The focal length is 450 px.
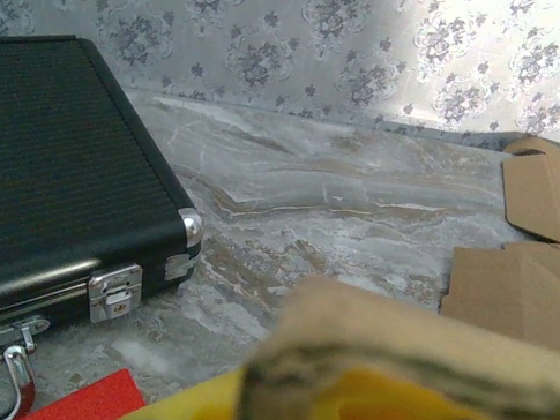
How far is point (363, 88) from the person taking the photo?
18.70 inches

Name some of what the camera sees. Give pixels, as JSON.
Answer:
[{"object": "box wall", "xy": [438, 351]}]

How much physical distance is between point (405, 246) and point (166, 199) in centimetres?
20.7

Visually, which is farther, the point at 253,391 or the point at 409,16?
the point at 409,16

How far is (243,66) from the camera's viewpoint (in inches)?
17.42

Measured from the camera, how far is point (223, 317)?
28.2 centimetres

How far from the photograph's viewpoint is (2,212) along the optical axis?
21.6 centimetres

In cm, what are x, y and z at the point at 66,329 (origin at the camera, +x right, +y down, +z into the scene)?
(-11.7, 6.6, 25.2)

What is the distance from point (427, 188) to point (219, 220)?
21.1cm

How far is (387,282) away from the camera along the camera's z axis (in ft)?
1.10

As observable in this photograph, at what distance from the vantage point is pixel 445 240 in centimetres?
38.6

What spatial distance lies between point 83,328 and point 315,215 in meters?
0.19

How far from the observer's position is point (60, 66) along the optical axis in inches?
11.99

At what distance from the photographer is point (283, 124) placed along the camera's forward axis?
0.44 m

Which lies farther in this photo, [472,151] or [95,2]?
[472,151]

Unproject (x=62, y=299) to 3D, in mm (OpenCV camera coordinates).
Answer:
(-104, 43, 220)

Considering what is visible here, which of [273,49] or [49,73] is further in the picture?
[273,49]

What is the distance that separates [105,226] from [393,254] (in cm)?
22.2
